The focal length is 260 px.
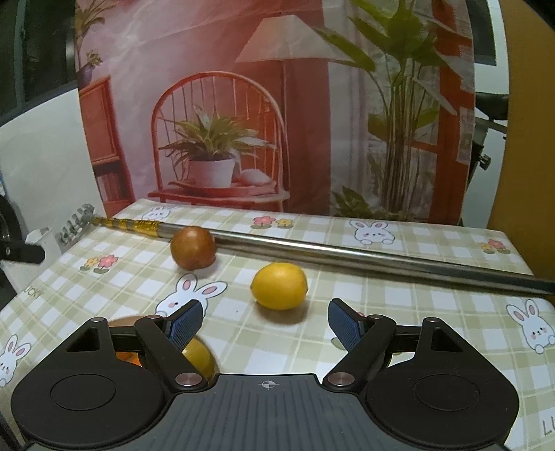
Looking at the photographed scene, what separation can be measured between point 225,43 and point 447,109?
1.889 ft

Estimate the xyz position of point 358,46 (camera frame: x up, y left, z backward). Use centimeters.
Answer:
(45.2, -21.4, -44.6)

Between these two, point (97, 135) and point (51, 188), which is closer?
point (97, 135)

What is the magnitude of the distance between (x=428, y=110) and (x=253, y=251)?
53.5cm

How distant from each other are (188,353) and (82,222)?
1.901 ft

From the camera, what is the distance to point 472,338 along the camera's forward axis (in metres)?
0.21

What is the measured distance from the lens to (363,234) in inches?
16.76

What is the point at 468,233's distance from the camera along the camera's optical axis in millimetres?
393

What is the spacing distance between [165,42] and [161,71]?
0.293 ft

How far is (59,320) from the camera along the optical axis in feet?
0.92

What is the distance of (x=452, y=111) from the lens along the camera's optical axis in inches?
17.91

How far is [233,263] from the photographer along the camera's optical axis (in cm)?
38.1

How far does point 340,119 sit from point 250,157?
25.6 centimetres

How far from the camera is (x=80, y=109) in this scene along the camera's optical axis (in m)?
0.67

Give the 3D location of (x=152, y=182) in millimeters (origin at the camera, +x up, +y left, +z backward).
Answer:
(197, 374, -786)

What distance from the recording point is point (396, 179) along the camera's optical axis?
1.943 ft

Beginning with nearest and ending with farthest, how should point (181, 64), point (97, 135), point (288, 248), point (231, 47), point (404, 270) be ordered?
point (404, 270) < point (288, 248) < point (231, 47) < point (181, 64) < point (97, 135)

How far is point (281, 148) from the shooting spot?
639 mm

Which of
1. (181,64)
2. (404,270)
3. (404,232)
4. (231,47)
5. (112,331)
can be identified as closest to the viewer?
(112,331)

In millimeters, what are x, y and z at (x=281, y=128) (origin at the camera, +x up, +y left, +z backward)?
(284, -38, -609)

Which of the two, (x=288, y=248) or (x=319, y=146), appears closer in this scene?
(x=288, y=248)

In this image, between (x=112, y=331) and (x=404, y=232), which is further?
(x=404, y=232)

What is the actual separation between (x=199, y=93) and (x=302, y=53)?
0.29 metres
